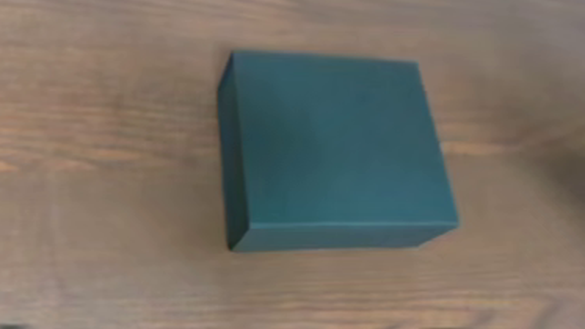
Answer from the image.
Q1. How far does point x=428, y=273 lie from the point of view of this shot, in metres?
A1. 0.564 m

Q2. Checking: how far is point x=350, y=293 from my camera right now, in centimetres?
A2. 52.4 cm

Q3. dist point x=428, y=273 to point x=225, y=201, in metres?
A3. 0.231 m

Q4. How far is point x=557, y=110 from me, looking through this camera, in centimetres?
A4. 72.7 cm

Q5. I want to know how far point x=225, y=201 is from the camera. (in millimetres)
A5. 514 mm

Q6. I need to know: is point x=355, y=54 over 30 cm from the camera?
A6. yes

